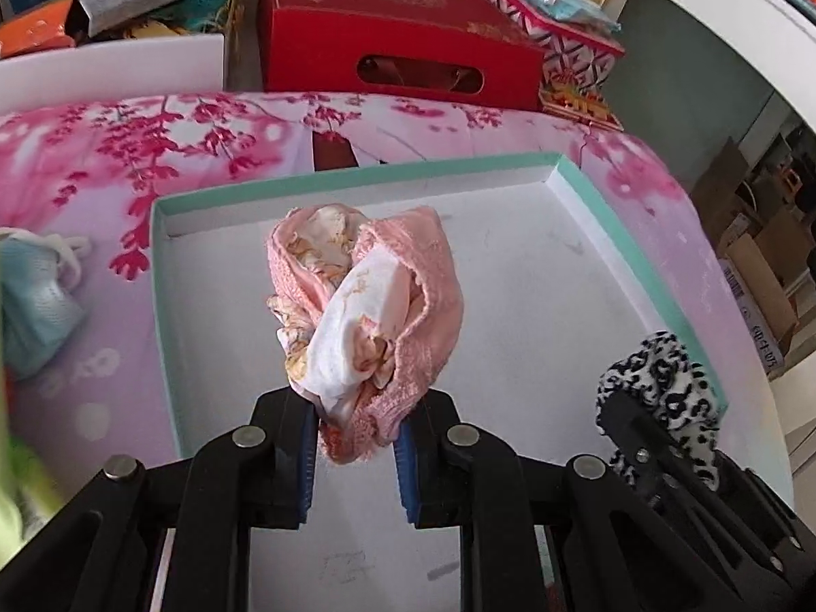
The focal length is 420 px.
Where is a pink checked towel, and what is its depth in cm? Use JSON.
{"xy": [367, 303], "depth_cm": 8.6}
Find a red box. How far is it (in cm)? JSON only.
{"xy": [341, 26], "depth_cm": 36.8}
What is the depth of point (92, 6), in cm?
26.1
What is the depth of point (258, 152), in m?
0.276
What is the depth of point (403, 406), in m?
0.086
